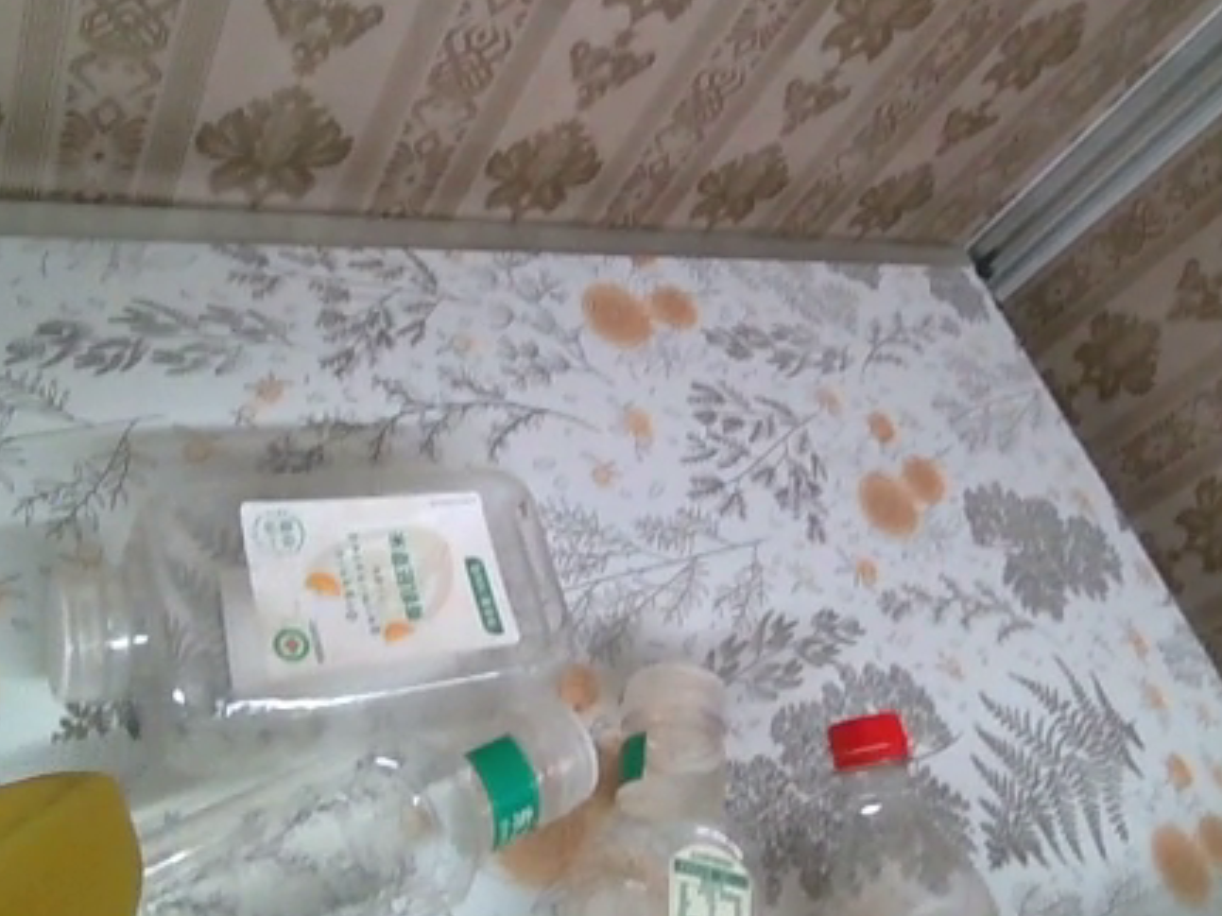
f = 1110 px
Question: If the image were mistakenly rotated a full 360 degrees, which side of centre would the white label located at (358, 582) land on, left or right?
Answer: left

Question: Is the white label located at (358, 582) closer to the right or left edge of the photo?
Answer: left

